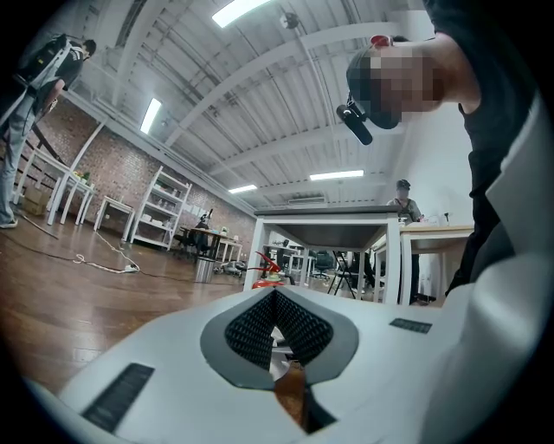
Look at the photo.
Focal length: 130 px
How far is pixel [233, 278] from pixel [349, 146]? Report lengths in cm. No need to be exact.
356 cm
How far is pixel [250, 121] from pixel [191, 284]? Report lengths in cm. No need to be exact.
301 cm
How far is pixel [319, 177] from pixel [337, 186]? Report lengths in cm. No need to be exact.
112 cm
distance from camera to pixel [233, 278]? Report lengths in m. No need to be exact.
2.06 m
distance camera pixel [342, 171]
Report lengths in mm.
2545 mm
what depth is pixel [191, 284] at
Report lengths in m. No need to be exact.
1.21 m
